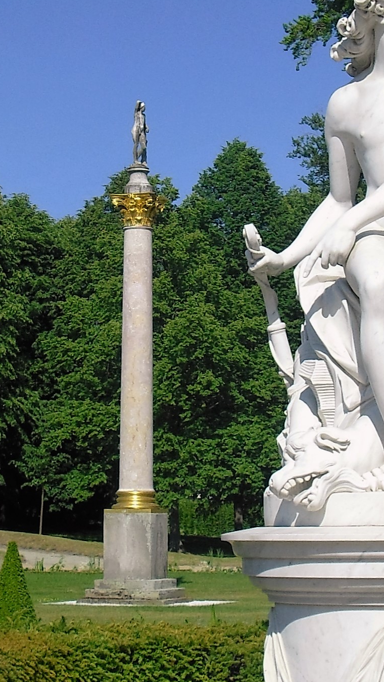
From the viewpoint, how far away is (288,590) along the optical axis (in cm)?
570

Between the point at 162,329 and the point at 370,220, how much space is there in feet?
111

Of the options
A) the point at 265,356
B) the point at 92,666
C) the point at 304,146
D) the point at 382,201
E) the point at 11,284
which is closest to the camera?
the point at 382,201

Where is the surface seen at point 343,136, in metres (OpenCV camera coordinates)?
(0.72, -0.97, 6.39)

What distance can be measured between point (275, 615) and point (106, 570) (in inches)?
693

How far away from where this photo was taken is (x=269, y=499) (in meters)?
5.98

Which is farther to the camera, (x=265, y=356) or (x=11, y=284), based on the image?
(x=11, y=284)

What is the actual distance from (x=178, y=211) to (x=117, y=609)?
87.6 ft

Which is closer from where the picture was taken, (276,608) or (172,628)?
(276,608)

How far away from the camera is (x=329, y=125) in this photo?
6462 millimetres

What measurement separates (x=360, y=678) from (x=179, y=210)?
134 ft

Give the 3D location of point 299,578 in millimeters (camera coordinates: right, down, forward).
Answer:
(435, 956, 5598)

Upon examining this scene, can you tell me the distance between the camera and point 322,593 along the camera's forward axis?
5600 mm

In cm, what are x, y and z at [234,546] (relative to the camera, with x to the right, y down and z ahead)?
(18, 87, 585)

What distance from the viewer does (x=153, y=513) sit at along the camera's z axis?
23.4 meters

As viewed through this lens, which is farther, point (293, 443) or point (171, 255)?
point (171, 255)

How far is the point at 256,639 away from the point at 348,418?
78.4 inches

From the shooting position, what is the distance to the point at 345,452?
18.9 feet

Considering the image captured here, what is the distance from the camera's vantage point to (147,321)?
2374cm

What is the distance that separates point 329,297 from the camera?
6113 millimetres

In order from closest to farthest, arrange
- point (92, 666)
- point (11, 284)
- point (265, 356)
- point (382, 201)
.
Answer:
point (382, 201), point (92, 666), point (265, 356), point (11, 284)

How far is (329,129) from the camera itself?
6448 mm

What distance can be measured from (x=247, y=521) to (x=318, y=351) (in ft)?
120
